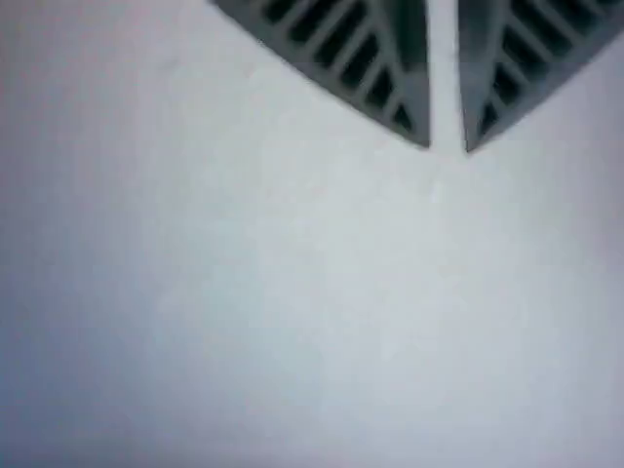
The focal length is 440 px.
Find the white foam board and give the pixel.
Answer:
[292,313]

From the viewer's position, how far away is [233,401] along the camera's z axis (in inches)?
9.50
